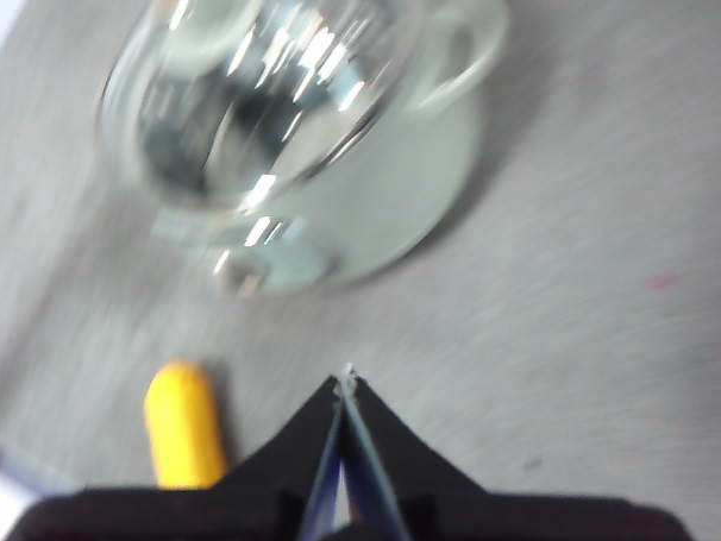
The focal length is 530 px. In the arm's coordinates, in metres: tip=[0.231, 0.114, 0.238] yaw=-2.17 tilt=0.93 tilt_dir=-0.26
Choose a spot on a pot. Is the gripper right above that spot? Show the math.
Pot: pixel (352, 202)
Spot straight below the gripper: (507, 506)
Error right in the image ≈ -0.051 m
Error up in the image ≈ 0.155 m
Image right, in the arm's axes = (cos(yaw), sin(yaw)) = (cos(-2.17), sin(-2.17)) = (-0.564, -0.826)
Image up, in the arm's axes = (-sin(yaw), cos(yaw)) = (0.826, -0.564)
Move = error right · image right + error up · image up = -0.051 · (-0.564, -0.826) + 0.155 · (0.826, -0.564) = (0.157, -0.045) m
New position = tip + move = (0.231, 0.114) + (0.157, -0.045) = (0.388, 0.069) m
Length of the move = √(0.157² + (-0.045)²) = 0.163 m
Lined up (within 0.02 m)? 0.163 ≥ 0.02, so no
